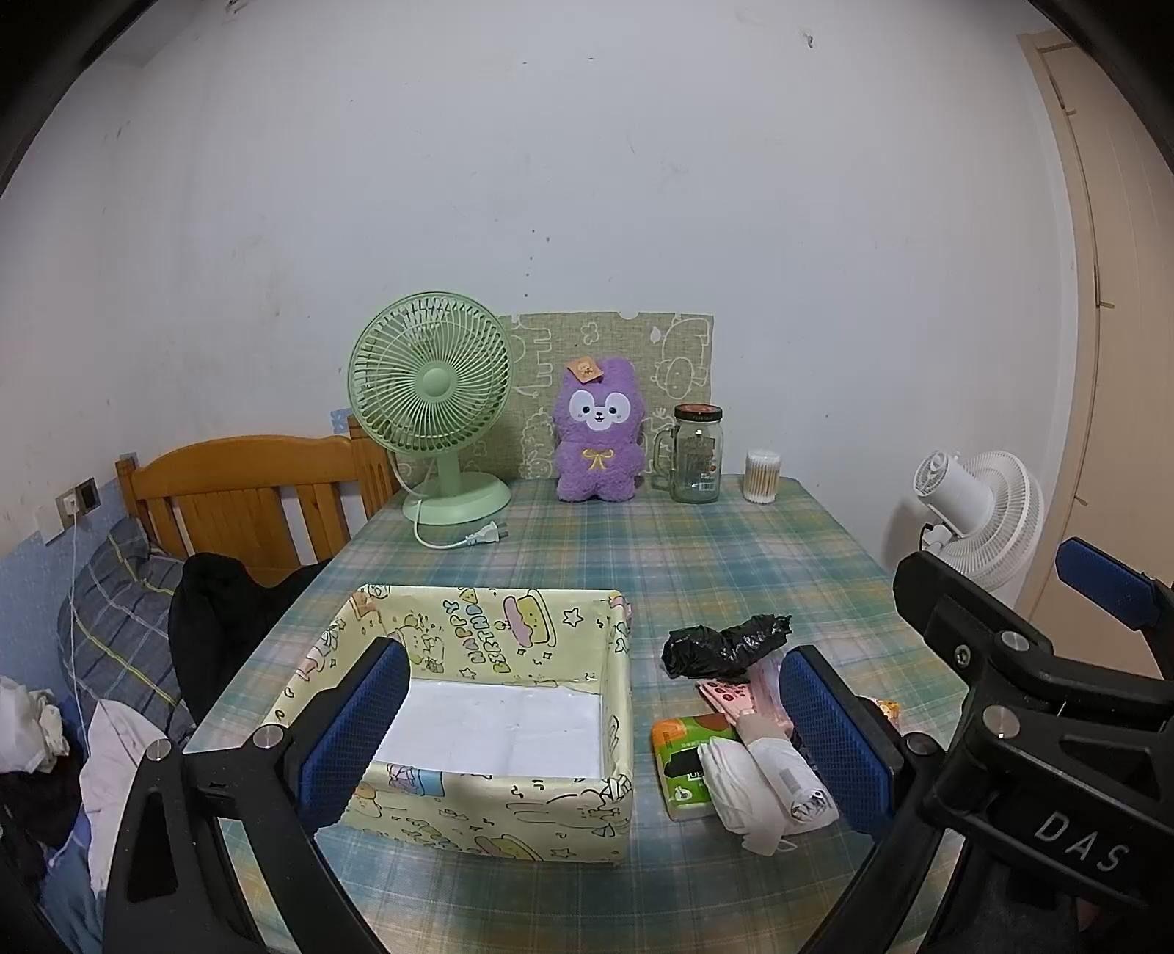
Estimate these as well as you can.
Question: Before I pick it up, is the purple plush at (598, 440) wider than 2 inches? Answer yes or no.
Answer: Yes

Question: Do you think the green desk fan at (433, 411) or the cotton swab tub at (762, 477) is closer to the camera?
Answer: The green desk fan

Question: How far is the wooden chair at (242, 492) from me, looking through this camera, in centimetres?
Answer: 76.2 centimetres

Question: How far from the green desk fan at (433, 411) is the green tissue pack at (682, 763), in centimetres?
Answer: 47.0 centimetres

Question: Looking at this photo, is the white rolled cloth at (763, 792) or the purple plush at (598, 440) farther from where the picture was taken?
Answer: The purple plush

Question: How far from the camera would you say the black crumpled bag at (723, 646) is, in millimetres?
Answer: 331 millimetres

